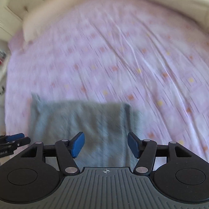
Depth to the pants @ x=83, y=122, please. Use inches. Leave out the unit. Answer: 11.2
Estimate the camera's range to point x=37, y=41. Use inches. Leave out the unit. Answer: 21.8
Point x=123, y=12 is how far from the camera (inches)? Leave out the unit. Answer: 14.3
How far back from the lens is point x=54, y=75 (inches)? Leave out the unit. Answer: 15.0
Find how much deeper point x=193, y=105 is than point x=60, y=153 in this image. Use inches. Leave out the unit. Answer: 5.0
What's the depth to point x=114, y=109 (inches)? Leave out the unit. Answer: 10.4
